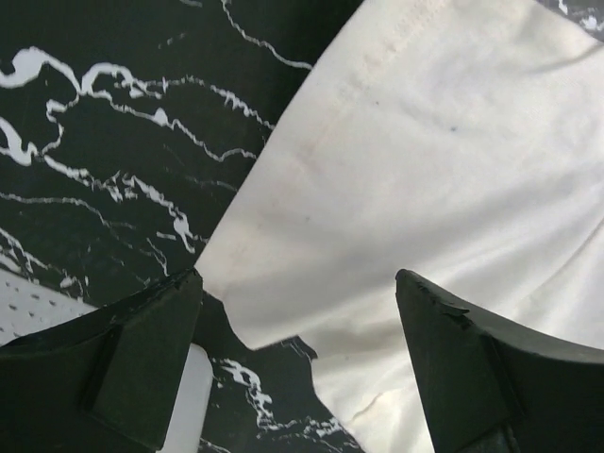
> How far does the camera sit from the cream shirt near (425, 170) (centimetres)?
15.1
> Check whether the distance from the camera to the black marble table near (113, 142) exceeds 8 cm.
yep
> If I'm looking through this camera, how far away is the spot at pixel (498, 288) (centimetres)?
16.7
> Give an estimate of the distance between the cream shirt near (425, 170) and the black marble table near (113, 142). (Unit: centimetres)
14.9
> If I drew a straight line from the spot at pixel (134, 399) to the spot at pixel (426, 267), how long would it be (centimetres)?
13.0
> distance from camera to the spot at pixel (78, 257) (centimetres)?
22.2
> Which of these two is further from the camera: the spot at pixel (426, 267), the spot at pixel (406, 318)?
spot at pixel (426, 267)
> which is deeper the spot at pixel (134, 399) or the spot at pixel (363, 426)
spot at pixel (363, 426)
